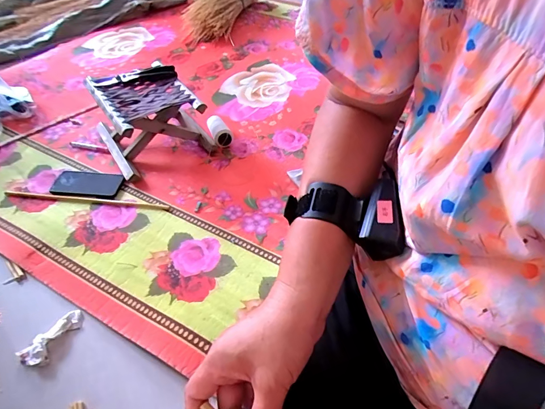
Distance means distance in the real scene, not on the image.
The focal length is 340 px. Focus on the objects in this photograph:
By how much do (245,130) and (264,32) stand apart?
729mm

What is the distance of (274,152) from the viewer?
977 mm

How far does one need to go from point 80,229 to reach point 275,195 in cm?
45.1

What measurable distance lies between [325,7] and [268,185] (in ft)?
2.151

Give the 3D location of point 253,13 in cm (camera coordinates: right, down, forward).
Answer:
(-9.2, -91.8, 163.0)

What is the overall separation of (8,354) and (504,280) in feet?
2.457

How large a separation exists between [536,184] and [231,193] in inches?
29.09

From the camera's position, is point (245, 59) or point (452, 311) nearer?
point (452, 311)

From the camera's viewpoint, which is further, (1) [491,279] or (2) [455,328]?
(2) [455,328]

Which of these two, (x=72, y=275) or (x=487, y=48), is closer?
(x=487, y=48)

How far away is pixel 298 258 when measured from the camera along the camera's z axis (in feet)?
0.891

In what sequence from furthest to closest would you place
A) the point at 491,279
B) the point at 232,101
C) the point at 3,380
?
1. the point at 232,101
2. the point at 3,380
3. the point at 491,279

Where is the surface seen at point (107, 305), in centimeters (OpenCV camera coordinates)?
(-31.1, 19.0, 64.7)

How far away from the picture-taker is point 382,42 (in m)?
0.218

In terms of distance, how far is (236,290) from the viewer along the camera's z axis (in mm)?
675

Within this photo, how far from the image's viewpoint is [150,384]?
55.8cm

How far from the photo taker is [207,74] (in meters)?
1.261

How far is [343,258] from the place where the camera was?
29.5cm

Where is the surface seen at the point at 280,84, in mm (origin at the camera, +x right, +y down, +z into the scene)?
(29, -433, 1228)

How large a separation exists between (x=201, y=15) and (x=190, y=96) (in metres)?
0.728

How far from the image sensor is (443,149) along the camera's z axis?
194 millimetres

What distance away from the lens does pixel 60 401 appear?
0.543 m

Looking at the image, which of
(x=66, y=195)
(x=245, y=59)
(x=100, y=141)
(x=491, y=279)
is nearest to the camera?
(x=491, y=279)
